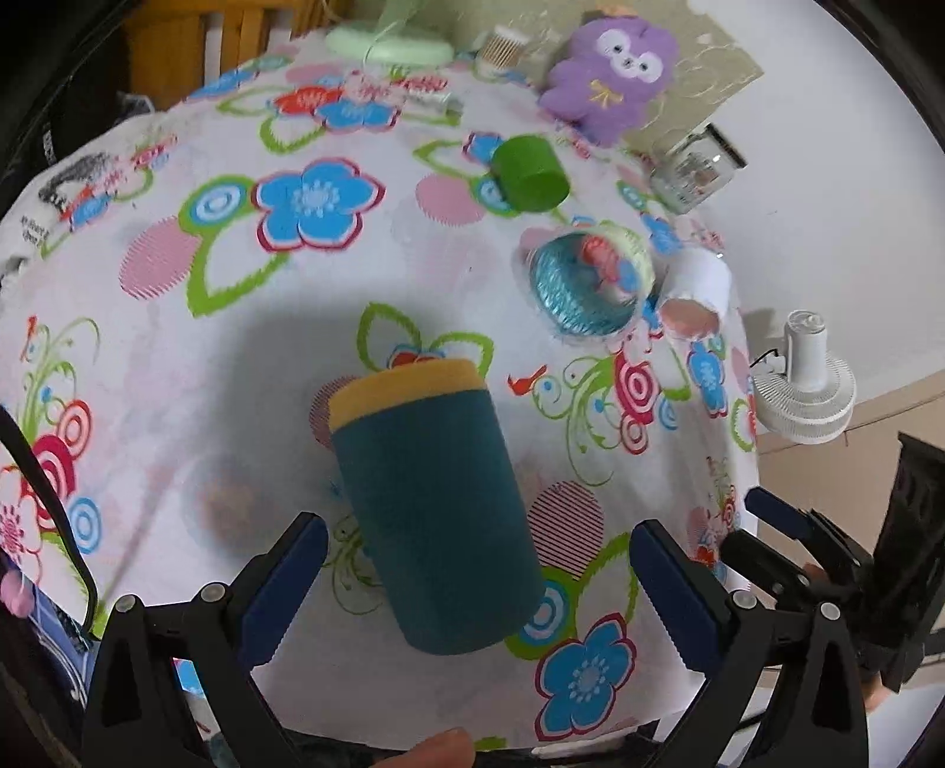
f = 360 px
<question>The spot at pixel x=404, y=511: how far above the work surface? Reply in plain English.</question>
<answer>The spot at pixel x=404, y=511 is 49 millimeters above the work surface.</answer>
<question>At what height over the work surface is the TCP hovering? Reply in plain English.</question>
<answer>The fingertips are 44 millimeters off the work surface.</answer>
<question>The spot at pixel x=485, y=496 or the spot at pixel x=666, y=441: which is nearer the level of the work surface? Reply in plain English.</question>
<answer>The one that's lower is the spot at pixel x=666, y=441.</answer>
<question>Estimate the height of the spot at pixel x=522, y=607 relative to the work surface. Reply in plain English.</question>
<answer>Measured up from the work surface, the spot at pixel x=522, y=607 is at 53 millimeters.</answer>
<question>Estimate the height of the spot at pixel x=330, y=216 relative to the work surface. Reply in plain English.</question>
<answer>The spot at pixel x=330, y=216 is 0 millimeters above the work surface.</answer>
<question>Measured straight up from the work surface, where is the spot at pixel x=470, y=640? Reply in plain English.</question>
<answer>Relative to the work surface, the height of the spot at pixel x=470, y=640 is 51 millimeters.</answer>
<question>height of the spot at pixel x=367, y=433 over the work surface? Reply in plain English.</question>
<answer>Measured up from the work surface, the spot at pixel x=367, y=433 is at 48 millimeters.</answer>
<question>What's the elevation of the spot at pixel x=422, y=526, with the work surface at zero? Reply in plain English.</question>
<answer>Relative to the work surface, the height of the spot at pixel x=422, y=526 is 52 millimeters.</answer>
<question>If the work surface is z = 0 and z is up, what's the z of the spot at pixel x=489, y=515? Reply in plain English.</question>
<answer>Measured up from the work surface, the spot at pixel x=489, y=515 is at 55 millimeters.</answer>
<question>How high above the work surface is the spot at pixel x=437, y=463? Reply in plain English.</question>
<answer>Measured up from the work surface, the spot at pixel x=437, y=463 is at 55 millimeters.</answer>
